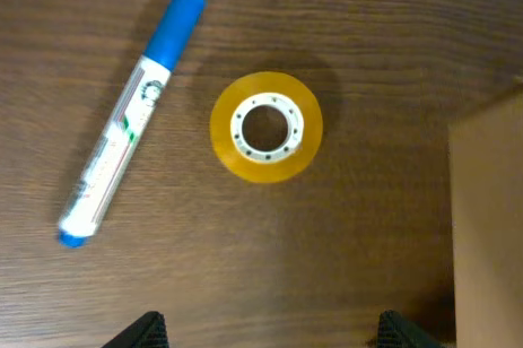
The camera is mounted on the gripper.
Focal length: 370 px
Compared with the tape roll, which side edge of the frame is the blue cap at (168, 41) closer to, right or left?
=> Left
To push the blue cap at (168, 41) toward the tape roll, which side of the blue cap at (168, 41) does my hand go on, right or left, from the camera's view?
=> Left
